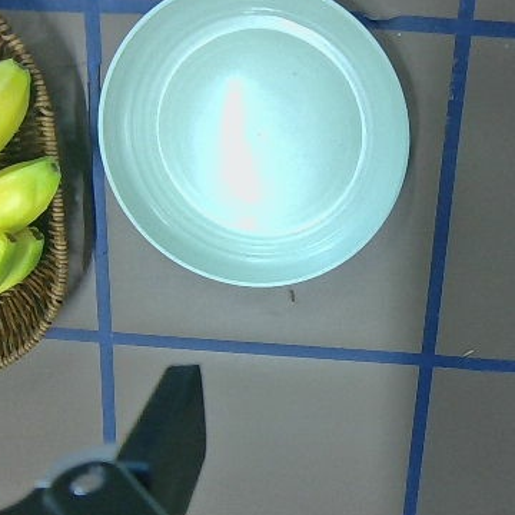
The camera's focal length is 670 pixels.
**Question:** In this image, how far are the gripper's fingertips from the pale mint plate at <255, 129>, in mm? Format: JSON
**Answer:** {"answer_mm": 307}

